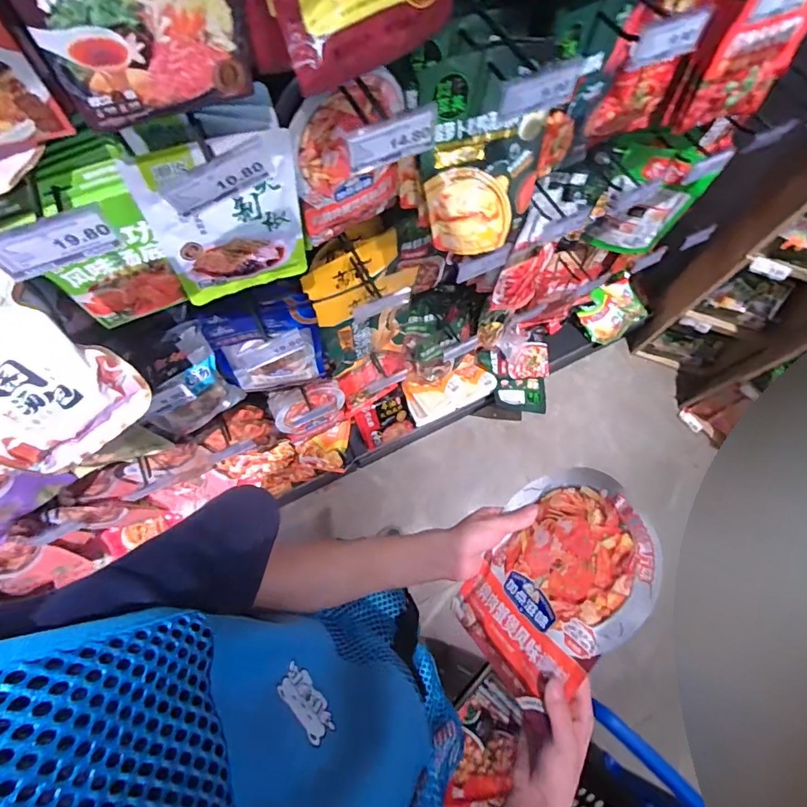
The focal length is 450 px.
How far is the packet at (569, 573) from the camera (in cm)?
46.5
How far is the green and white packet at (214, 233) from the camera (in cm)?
56.9
